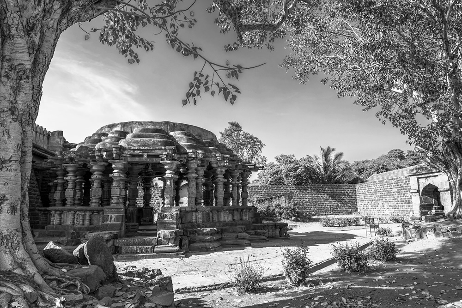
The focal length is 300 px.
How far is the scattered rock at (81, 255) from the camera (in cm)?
409.8
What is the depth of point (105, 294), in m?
3.441
